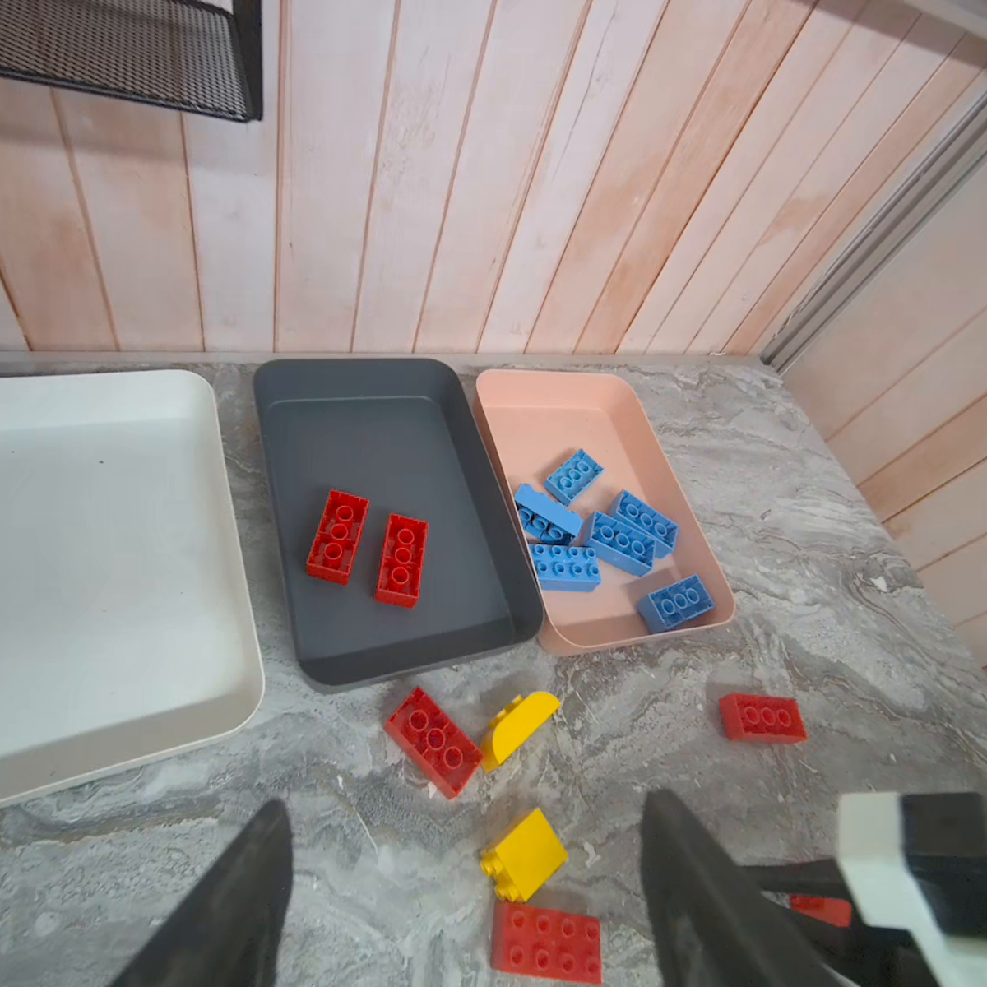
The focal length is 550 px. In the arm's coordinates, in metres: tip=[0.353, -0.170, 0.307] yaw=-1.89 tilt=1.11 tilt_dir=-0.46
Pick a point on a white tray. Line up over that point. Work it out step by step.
White tray: pixel (62, 555)
Going straight down, the gripper lands at: (325, 911)
Error right in the picture ≈ -0.203 m
Error up in the picture ≈ 0.189 m
Picture right, in the arm's axes = (cos(yaw), sin(yaw)) = (cos(-1.89), sin(-1.89)) = (-0.314, -0.949)
Picture up, in the arm's axes = (-sin(yaw), cos(yaw)) = (0.949, -0.314)
Move = error right × picture right + error up × picture up = -0.203 × (-0.314, -0.949) + 0.189 × (0.949, -0.314) = (0.243, 0.133) m
Goal = tip + move = (0.353, -0.170) + (0.243, 0.133) = (0.596, -0.037) m
Length of the move = √(0.243² + 0.133²) = 0.277 m
Lined up before the move (within 0.02 m)? 0.277 ≥ 0.02, so no
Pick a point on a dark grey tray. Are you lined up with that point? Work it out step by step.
Dark grey tray: pixel (377, 427)
Going straight down, the gripper lands at: (325, 911)
Error right in the picture ≈ -0.002 m
Error up in the picture ≈ 0.348 m
Picture right, in the arm's axes = (cos(yaw), sin(yaw)) = (cos(-1.89), sin(-1.89)) = (-0.314, -0.949)
Picture up, in the arm's axes = (-sin(yaw), cos(yaw)) = (0.949, -0.314)
Move = error right × picture right + error up × picture up = -0.002 × (-0.314, -0.949) + 0.348 × (0.949, -0.314) = (0.331, -0.107) m
Goal = tip + move = (0.353, -0.170) + (0.331, -0.107) = (0.684, -0.277) m
Length of the move = √(0.331² + (-0.107)²) = 0.348 m
Lined up (within 0.02 m)? 0.348 ≥ 0.02, so no
